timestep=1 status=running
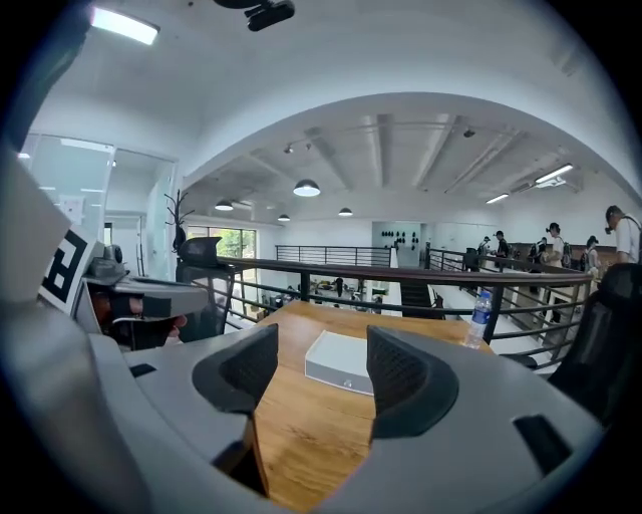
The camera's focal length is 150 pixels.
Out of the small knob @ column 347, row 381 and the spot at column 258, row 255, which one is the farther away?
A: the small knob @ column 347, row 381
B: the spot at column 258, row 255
B

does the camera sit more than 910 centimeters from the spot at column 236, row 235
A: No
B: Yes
A

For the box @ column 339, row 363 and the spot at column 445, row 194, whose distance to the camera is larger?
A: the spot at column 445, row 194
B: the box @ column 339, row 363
A

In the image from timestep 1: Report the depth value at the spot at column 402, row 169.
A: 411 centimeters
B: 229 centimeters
A

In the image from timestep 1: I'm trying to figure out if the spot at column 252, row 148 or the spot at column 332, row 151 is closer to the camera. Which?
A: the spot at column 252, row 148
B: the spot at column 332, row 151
A

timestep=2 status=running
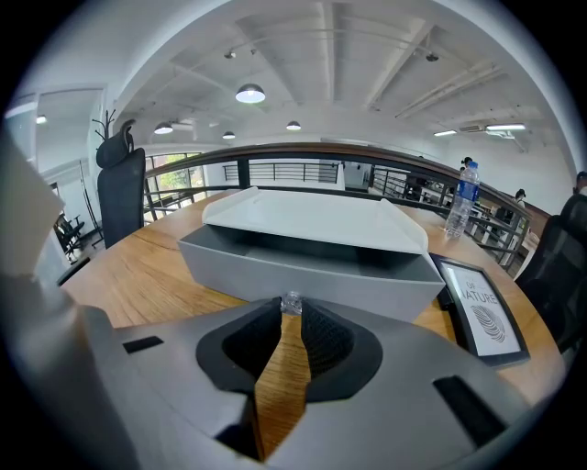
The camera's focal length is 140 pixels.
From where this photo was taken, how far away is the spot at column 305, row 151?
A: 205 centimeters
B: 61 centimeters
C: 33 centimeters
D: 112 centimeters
B

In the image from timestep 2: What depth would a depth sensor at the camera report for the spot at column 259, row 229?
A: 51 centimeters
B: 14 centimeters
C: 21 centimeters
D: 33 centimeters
B

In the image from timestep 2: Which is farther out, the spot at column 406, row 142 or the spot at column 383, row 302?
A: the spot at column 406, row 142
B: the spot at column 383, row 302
A

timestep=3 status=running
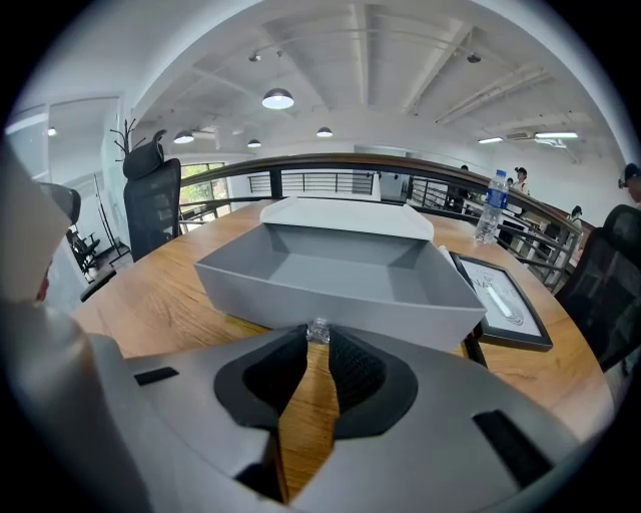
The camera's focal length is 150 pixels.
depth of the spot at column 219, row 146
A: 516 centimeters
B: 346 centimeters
B

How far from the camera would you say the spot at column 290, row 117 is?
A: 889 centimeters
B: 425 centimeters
B

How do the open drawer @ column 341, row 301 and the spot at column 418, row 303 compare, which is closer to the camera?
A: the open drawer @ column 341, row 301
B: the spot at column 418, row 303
A

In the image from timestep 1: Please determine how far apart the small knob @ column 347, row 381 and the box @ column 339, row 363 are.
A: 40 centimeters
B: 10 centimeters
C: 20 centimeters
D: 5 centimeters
D

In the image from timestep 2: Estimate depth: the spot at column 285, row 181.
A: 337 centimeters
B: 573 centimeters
B

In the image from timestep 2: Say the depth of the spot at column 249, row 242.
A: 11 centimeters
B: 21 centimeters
B

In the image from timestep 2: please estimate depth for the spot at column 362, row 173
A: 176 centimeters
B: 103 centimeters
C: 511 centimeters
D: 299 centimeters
C

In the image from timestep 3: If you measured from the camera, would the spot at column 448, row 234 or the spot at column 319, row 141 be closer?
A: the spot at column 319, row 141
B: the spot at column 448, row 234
B

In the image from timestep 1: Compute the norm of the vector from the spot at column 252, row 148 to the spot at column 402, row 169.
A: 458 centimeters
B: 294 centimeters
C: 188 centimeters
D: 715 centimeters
A

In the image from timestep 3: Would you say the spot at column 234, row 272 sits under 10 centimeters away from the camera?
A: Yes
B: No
B

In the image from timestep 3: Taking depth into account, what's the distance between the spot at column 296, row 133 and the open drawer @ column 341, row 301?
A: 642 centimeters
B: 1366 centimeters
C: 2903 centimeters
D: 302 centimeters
A

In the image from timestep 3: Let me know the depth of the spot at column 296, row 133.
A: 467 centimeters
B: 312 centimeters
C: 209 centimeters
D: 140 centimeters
A

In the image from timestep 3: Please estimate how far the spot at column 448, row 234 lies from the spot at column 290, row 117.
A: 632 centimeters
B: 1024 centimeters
A

